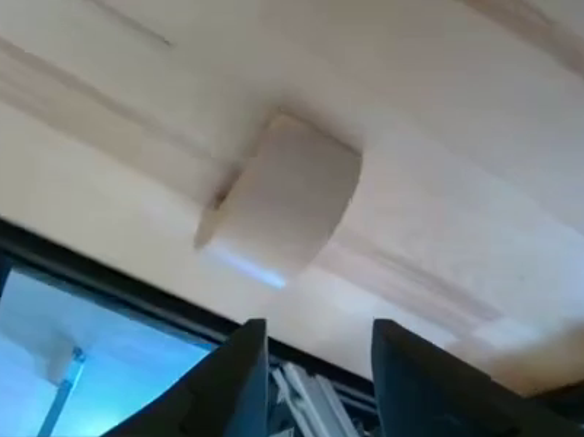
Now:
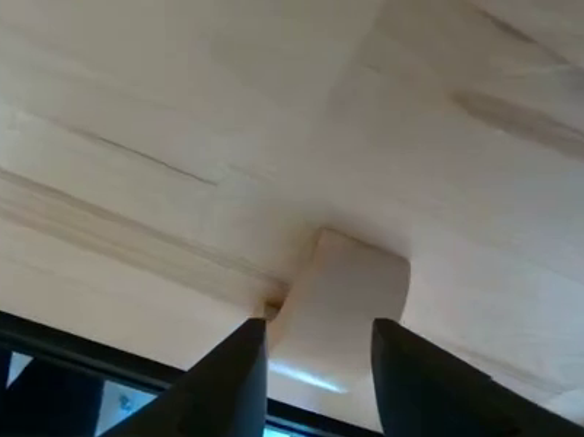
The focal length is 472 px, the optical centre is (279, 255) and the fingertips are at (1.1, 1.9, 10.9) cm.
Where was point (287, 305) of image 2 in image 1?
[233, 195]
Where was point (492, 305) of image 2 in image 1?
[439, 214]
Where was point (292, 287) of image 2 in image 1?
[241, 175]
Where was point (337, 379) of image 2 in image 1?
[275, 271]
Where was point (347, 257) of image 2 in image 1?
[300, 145]
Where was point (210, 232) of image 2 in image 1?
[164, 105]
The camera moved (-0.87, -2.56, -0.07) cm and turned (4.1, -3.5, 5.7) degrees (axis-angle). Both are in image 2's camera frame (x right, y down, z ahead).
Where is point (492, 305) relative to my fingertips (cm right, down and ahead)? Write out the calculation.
Same point in image 1: (439, 214)
Lens distortion: small
Without the rotation = (439, 214) rotated by (-4.1, 3.5, -5.7) degrees = (468, 230)
Disparity in y = 230 - 305 = -75 px
Pixels from centre = 230 - 255 = -25 px
Depth = (focal length * move down - pixels from centre * move ahead) / disparity = (472 * (-2.56) - (-25) * (-0.07)) / (-75) = (-1208.32 - 1.75) / (-75) = -1210.07 / (-75) = 16.1 cm
Right of the camera = (x - centre x) * depth / focal length = (492 - 279) * 16.1 / 472 = 7.3 cm
Down from the camera = (y - centre y) * depth / focal length = (305 - 255) * 16.1 / 472 = 1.7 cm
From the fingertips = (right, down, depth) - fingertips = (7.3, 1.7, 16.1) - (1.1, 1.9, 10.9) = (6.2, -0.2, 5.2) cm
Between the fingers? no
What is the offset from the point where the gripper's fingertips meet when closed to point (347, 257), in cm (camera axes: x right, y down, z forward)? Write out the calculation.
Same point in image 1: (300, 145)
Lens distortion: small
Without the rotation = (300, 145) rotated by (-4.1, 3.5, -5.7) degrees = (319, 177)
Disparity in y = 177 - 257 = -80 px
Pixels from centre = 177 - 255 = -78 px
Depth = (focal length * move down - pixels from centre * move ahead) / disparity = (472 * (-2.56) - (-78) * (-0.07)) / (-80) = (-1208.32 - 5.46) / (-80) = -1213.78 / (-80) = 15.2 cm
Right of the camera = (x - centre x) * depth / focal length = (347 - 279) * 15.2 / 472 = 2.2 cm
Down from the camera = (y - centre y) * depth / focal length = (257 - 255) * 15.2 / 472 = 0.1 cm
From the fingertips = (right, down, depth) - fingertips = (2.2, 0.1, 15.2) - (1.1, 1.9, 10.9) = (1.1, -1.8, 4.3) cm
Between the fingers? no
